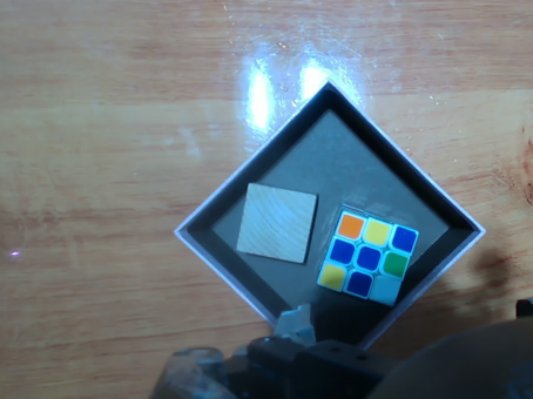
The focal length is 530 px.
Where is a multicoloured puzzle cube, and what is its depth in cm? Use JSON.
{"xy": [372, 244], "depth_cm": 36.2}
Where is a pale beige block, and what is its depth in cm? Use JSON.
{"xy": [278, 209], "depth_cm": 37.0}
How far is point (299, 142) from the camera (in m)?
0.422
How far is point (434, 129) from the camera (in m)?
0.426
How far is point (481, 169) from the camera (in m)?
0.427
